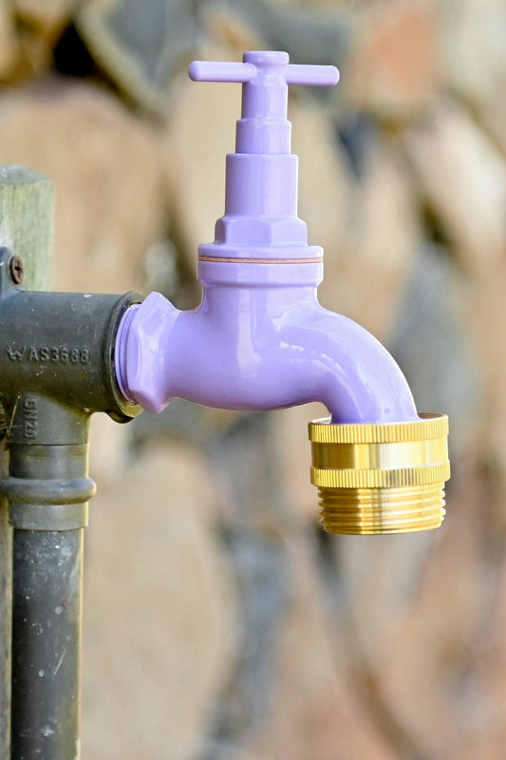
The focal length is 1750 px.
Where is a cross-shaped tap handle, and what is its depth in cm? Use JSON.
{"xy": [264, 86], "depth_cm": 48.3}
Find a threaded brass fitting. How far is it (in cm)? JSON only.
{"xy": [381, 474], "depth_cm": 47.3}
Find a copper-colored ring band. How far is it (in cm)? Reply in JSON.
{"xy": [259, 260], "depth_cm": 48.1}
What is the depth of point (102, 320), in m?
0.49
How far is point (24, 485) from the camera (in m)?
0.50
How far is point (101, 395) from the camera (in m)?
0.49
